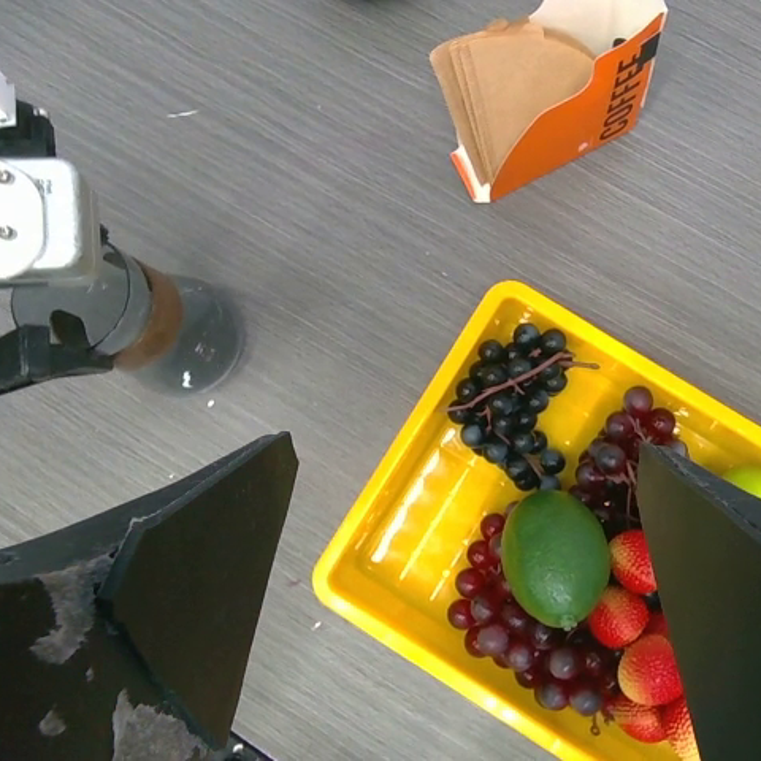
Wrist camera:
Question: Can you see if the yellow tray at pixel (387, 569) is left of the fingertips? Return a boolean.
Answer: true

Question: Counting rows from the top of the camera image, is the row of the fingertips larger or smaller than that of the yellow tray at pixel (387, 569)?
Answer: smaller

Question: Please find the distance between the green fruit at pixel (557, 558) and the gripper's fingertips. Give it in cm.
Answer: 22.4

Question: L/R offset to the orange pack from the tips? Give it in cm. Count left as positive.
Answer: -5.0

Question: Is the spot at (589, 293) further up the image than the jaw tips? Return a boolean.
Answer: true

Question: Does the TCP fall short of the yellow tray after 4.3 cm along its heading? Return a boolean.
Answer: true

